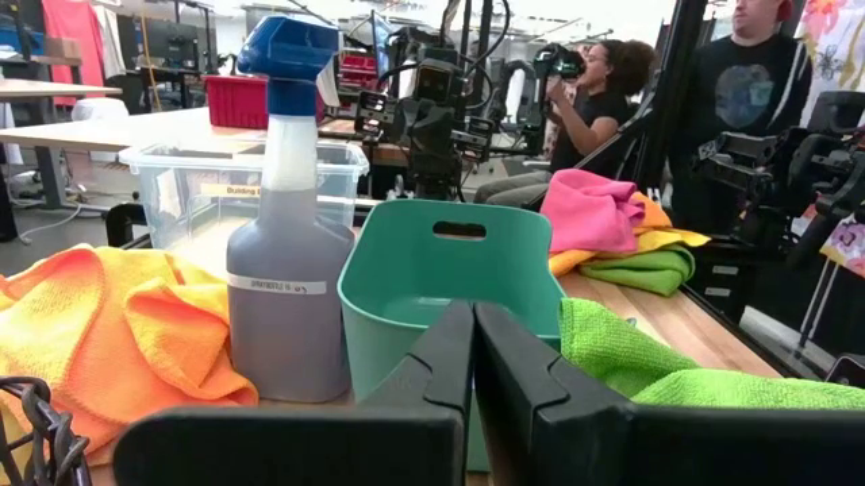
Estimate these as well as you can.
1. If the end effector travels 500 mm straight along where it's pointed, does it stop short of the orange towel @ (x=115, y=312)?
No.
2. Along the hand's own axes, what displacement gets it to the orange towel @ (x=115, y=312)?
Left: 247 mm, then down: 99 mm, then forward: 187 mm.
